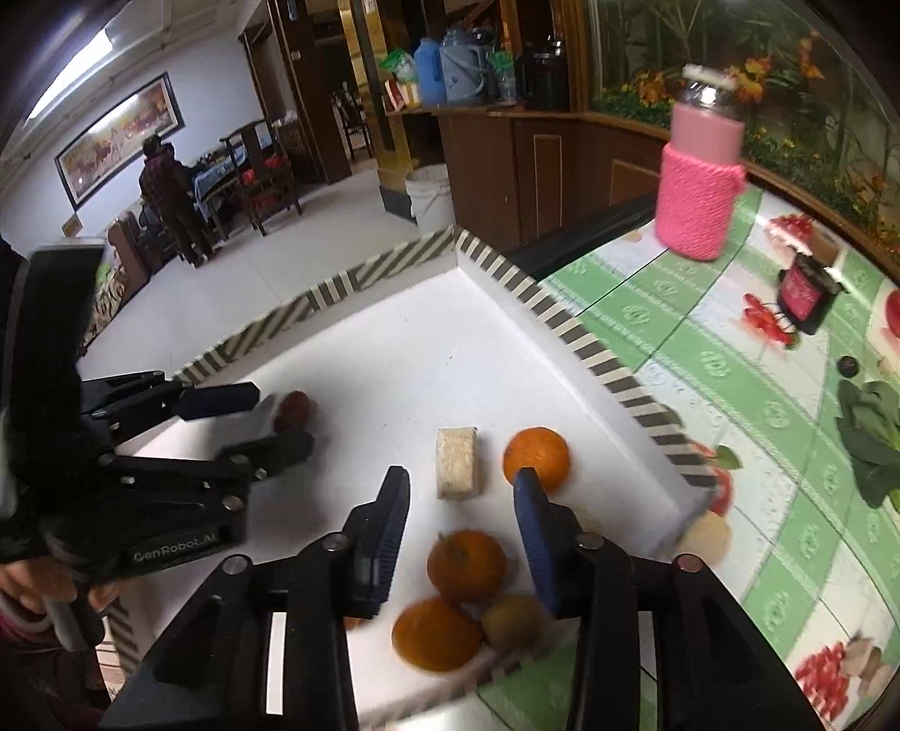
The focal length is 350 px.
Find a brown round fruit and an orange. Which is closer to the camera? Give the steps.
Brown round fruit: at (436, 635), depth ≈ 10.1 cm
Orange: at (539, 447), depth ≈ 14.3 cm
Comparison: 10.1 < 14.3
Closer: brown round fruit
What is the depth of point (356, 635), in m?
0.123
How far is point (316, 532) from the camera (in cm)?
15.3
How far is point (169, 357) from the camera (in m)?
1.599
